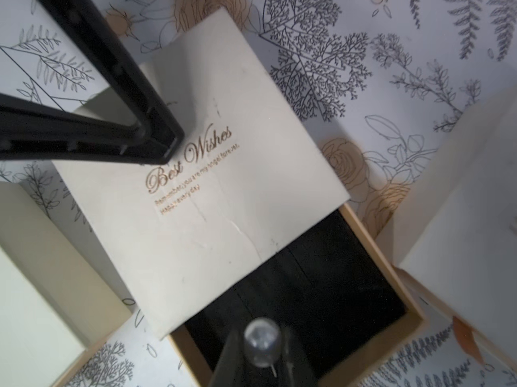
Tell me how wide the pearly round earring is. approx. 1.2 centimeters
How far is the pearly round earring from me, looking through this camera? approx. 8.6 centimeters
